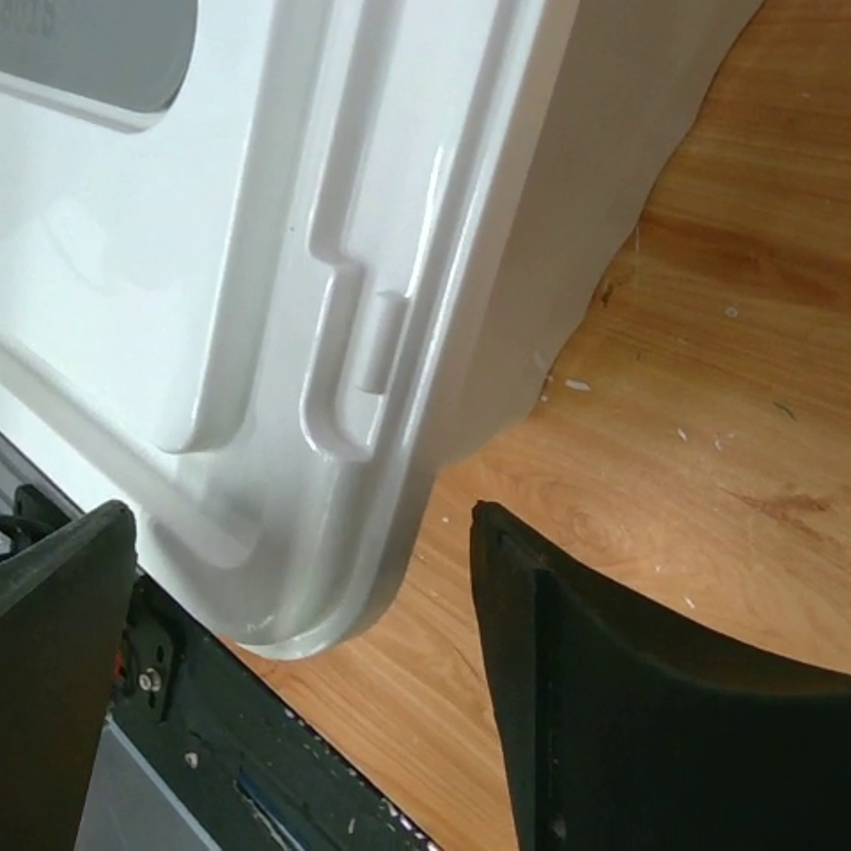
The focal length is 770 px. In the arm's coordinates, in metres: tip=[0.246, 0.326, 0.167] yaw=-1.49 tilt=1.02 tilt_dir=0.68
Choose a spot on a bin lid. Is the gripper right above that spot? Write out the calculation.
Bin lid: pixel (169, 195)
Where the gripper would land: (300, 520)
Offset right in the picture ≈ -0.020 m
Offset up in the picture ≈ 0.064 m
Picture right, in the arm's axes = (cos(yaw), sin(yaw)) = (cos(-1.49), sin(-1.49)) = (0.081, -0.997)
Picture up, in the arm's axes = (-sin(yaw), cos(yaw)) = (0.997, 0.081)
Move = offset right × picture right + offset up × picture up = -0.020 × (0.081, -0.997) + 0.064 × (0.997, 0.081) = (0.062, 0.025) m
Goal = tip + move = (0.246, 0.326) + (0.062, 0.025) = (0.308, 0.351) m
Length of the move = √(0.062² + 0.025²) = 0.067 m
Lined up (within 0.02 m)? 0.067 ≥ 0.02, so no
